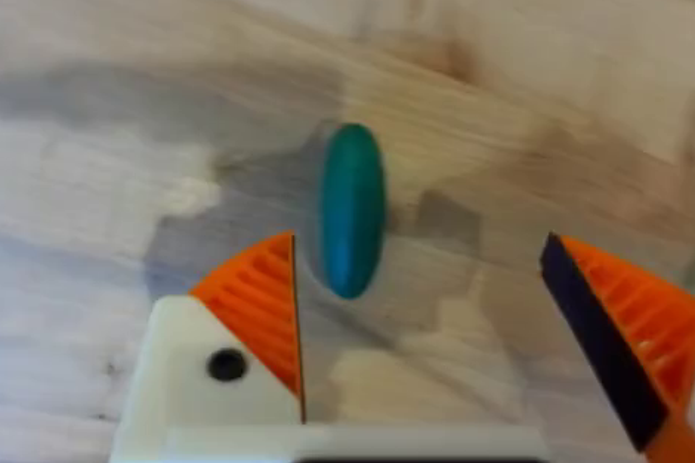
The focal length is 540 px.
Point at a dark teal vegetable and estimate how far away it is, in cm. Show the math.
Pixel: (354, 179)
Endpoints: (353, 124), (353, 296)
Apparent size = 296 − 124 = 172 px
True size ≈ 8.7 cm
Depth = focal length × true size / apparent size = 540 × 8.7 / 172 = 27.3 cm
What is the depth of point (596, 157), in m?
0.324
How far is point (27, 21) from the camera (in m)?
0.245
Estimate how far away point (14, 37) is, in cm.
24.5
